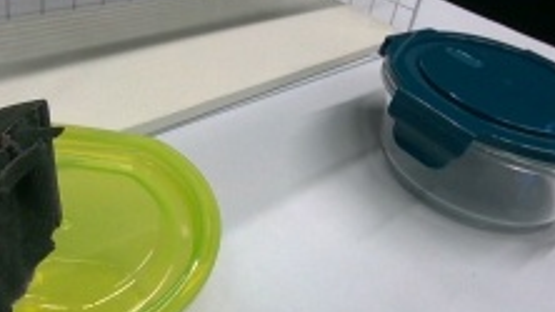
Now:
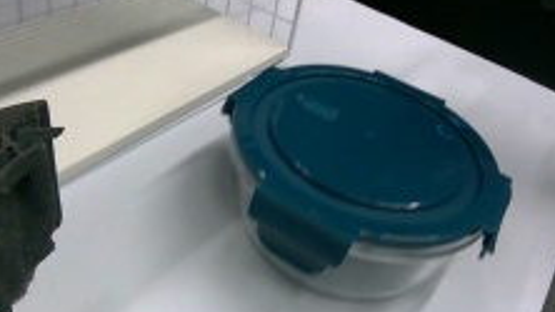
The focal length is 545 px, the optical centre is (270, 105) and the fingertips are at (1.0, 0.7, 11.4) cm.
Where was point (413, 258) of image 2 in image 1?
[545, 172]
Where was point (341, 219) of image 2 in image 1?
[479, 126]
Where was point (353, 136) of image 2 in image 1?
[494, 80]
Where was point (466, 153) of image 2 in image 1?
out of view
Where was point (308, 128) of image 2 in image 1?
[454, 69]
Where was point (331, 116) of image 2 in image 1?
[475, 64]
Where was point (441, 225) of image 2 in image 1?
out of view
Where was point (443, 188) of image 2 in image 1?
out of view
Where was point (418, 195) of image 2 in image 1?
[551, 126]
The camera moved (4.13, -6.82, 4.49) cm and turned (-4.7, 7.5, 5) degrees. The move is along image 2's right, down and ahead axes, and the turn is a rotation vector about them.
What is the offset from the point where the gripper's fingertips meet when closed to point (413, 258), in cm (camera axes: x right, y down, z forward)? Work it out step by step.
In image 1: (545, 172)
Lens distortion: small
With the camera's turn undone = (545, 172) rotated by (4.7, -7.5, -5) degrees = (462, 105)
Shift in y = 105 - 258 = -153 px
Pixels from centre = 105 - 105 = 0 px
Depth = (focal length * move down - pixels from centre * move ahead) / shift = (545 * (-6.82) - 0 * 4.49) / (-153) = (-3716.9 - 0) / (-153) = -3716.9 / (-153) = 24.3 cm
Right of the camera = (x - centre x) * depth / focal length = (413 - 270) * 24.3 / 545 = 6.4 cm
Down from the camera = (y - centre y) * depth / focal length = (258 - 105) * 24.3 / 545 = 6.8 cm
Offset = (right, down, depth) - fingertips = (6.4, 6.8, 24.3) - (1.0, 0.7, 11.4) = (5.4, 6.1, 12.9) cm
Between the fingers? no
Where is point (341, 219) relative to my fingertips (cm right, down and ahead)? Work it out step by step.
In image 1: (479, 126)
Lens distortion: small
With the camera's turn undone = (479, 126) rotated by (4.7, -7.5, -5) degrees = (400, 67)
Shift in y = 67 - 219 = -152 px
Pixels from centre = 67 - 105 = -38 px
Depth = (focal length * move down - pixels from centre * move ahead) / shift = (545 * (-6.82) - (-38) * 4.49) / (-152) = (-3716.9 - (-170.62)) / (-152) = -3546.28 / (-152) = 23.3 cm
Right of the camera = (x - centre x) * depth / focal length = (341 - 270) * 23.3 / 545 = 3.0 cm
Down from the camera = (y - centre y) * depth / focal length = (219 - 105) * 23.3 / 545 = 4.9 cm
Offset = (right, down, depth) - fingertips = (3.0, 4.9, 23.3) - (1.0, 0.7, 11.4) = (2.0, 4.2, 11.9) cm
Between the fingers? no
